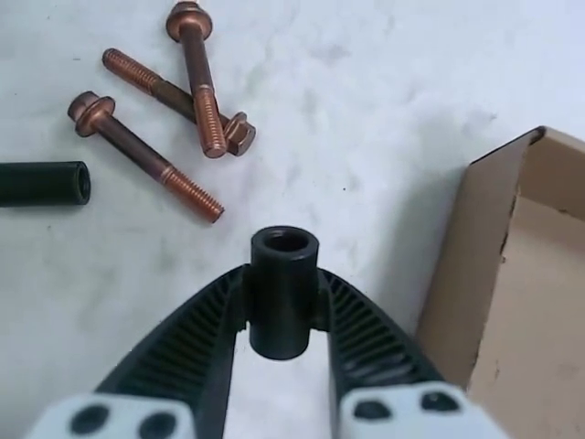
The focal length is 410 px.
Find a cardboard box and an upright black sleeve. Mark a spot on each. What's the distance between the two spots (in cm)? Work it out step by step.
Cardboard box: at (512, 275), depth ≈ 20.3 cm
Upright black sleeve: at (284, 288), depth ≈ 11.5 cm
Gap in the image plane ≈ 10.8 cm
Depth gap = 20.3 − 11.5 = 8.8 cm
Total distance = √(gap in the image plane² + depth gap²) = √(10.8² + 8.8²) = 13.9 cm
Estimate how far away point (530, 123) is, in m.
0.222
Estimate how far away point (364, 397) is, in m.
0.078
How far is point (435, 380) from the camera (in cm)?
8.5
